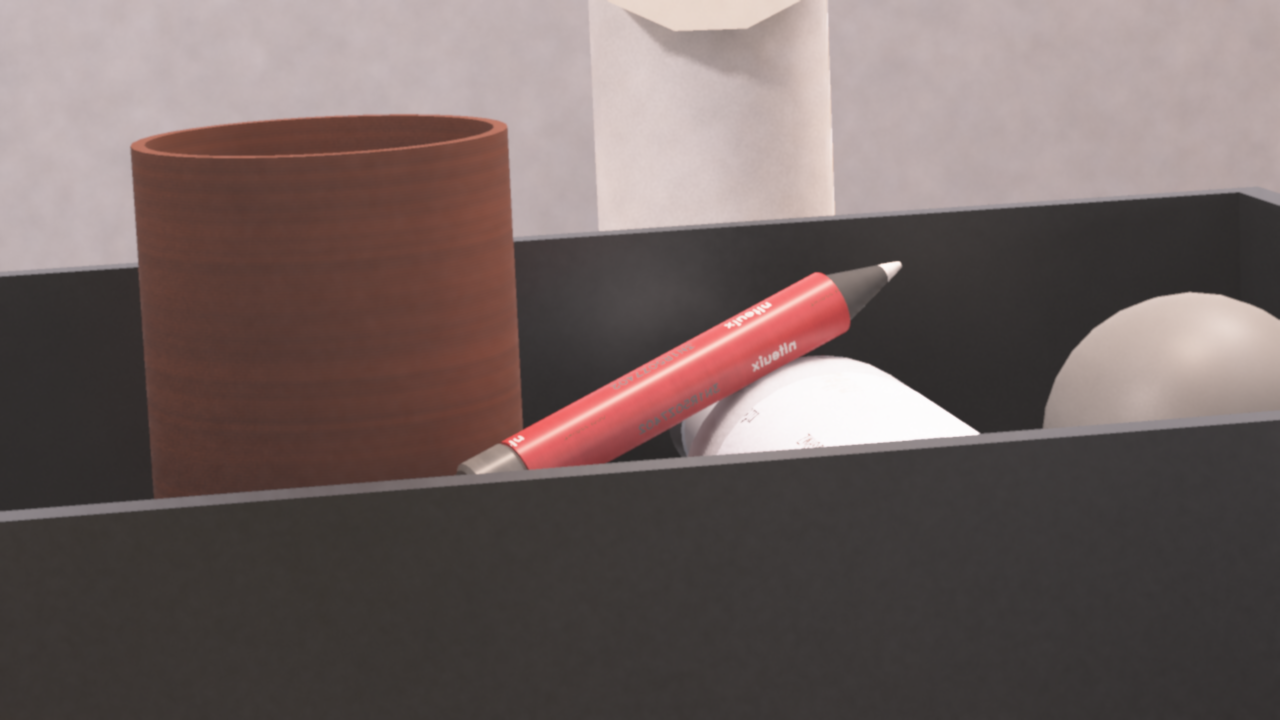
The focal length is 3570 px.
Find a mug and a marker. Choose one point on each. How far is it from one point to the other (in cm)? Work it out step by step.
Mug: at (325, 300), depth ≈ 74.5 cm
Marker: at (689, 376), depth ≈ 75.5 cm
Offset across the image ≈ 7.8 cm
Depth offset = 75.5 - 74.5 = 1.0 cm
Distance = sqrt(offset across the image^2 + depth offset^2) = sqrt(7.8^2 + 1.0^2) = 7.9 cm
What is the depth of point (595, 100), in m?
0.994
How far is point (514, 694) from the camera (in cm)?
60.4
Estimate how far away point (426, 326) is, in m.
0.753
